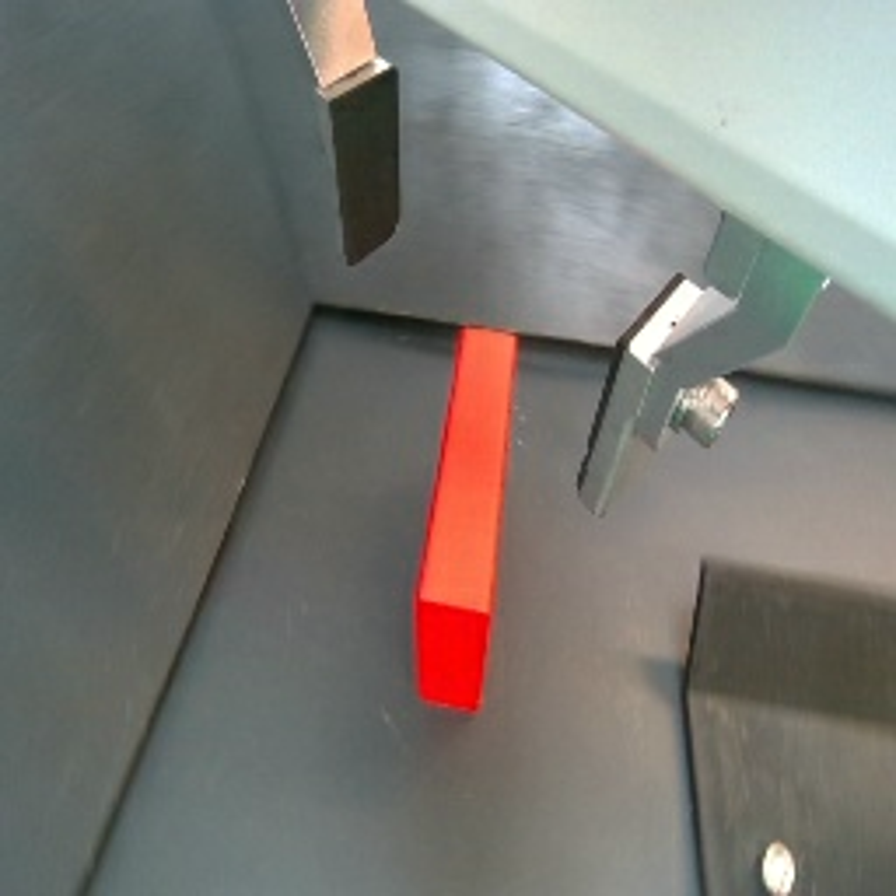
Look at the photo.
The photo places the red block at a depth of 0.18 metres.
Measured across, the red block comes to 0.02 metres.
